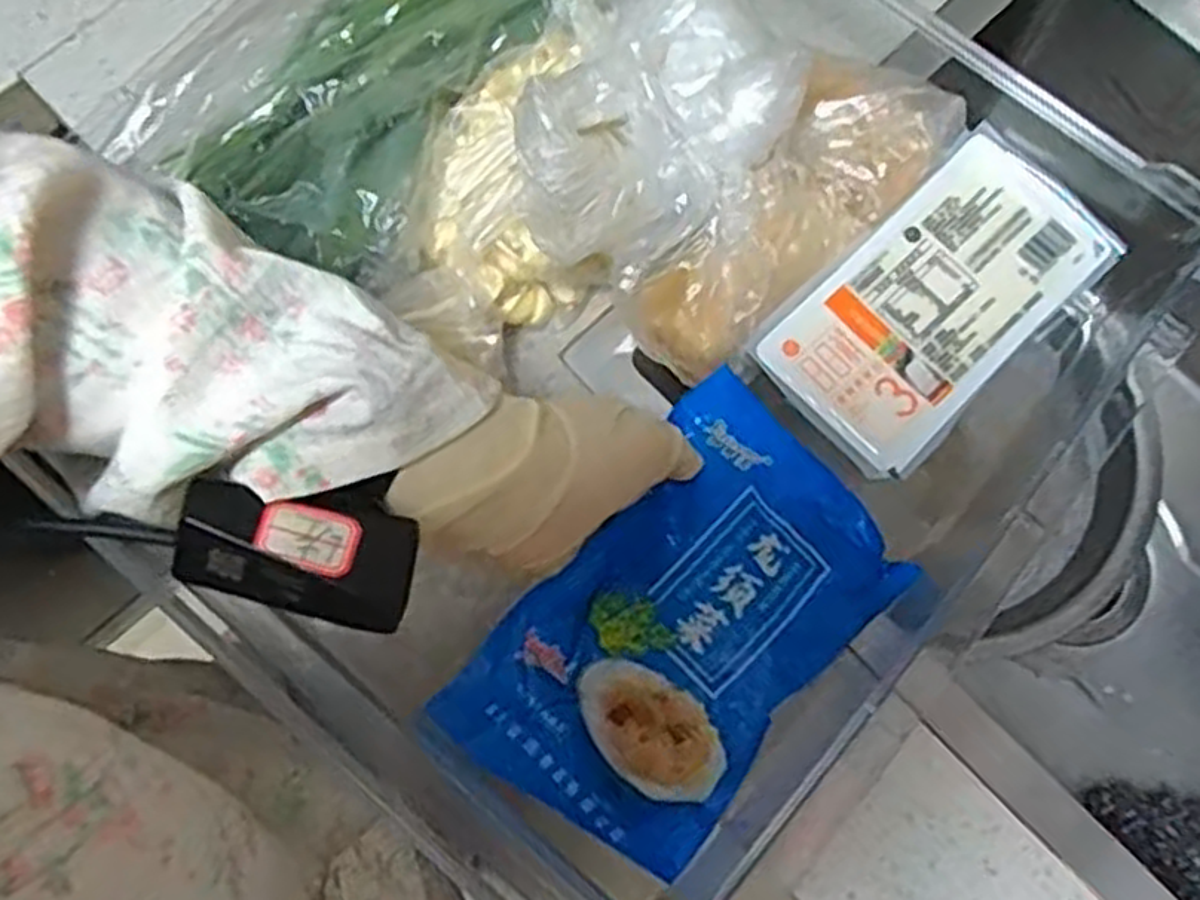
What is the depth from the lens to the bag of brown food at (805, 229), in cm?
43.3
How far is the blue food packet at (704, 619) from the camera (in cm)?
41.7
